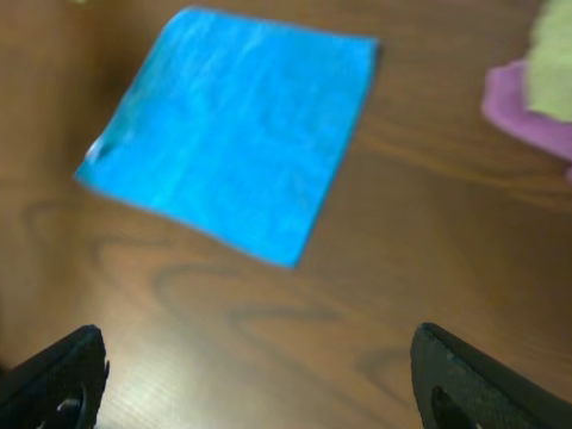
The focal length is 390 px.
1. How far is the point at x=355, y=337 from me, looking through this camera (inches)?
14.9 inches
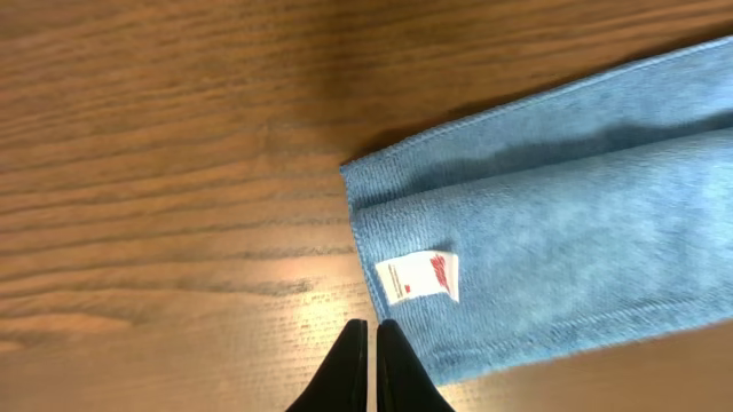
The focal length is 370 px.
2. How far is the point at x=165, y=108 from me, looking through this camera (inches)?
6.6 inches
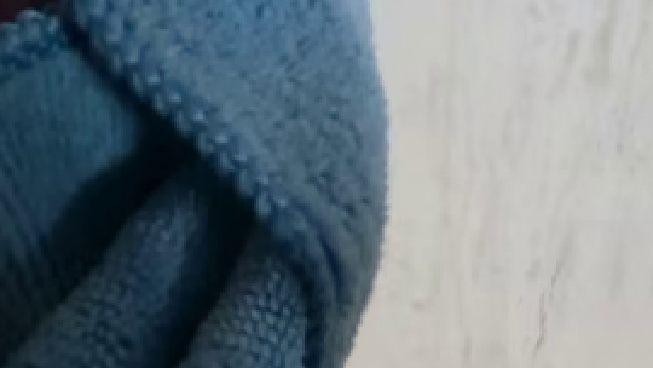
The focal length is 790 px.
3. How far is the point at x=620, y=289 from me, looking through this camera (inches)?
13.8 inches
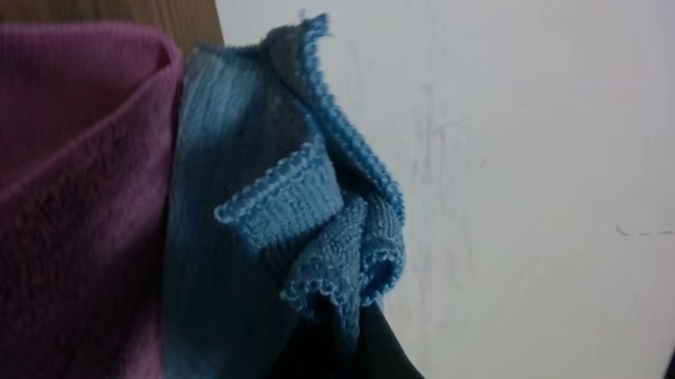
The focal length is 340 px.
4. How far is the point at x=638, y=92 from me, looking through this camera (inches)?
9.3 inches
